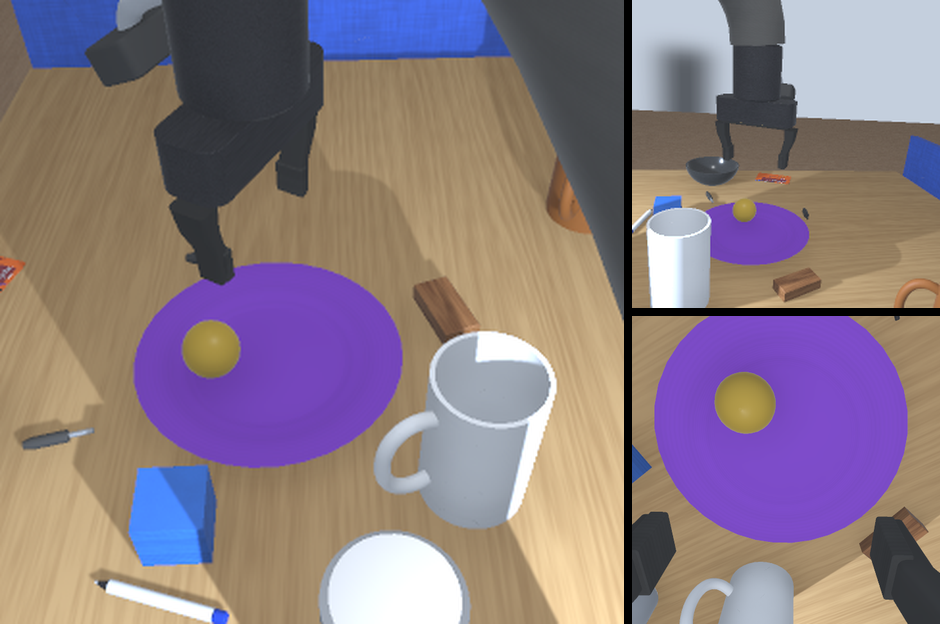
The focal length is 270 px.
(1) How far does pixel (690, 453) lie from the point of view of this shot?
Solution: 0.233 metres
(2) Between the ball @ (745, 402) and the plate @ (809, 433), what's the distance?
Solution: 0.070 metres
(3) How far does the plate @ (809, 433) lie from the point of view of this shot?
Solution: 0.229 metres
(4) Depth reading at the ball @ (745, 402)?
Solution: 0.177 metres
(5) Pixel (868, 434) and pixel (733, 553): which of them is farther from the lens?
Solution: pixel (733, 553)
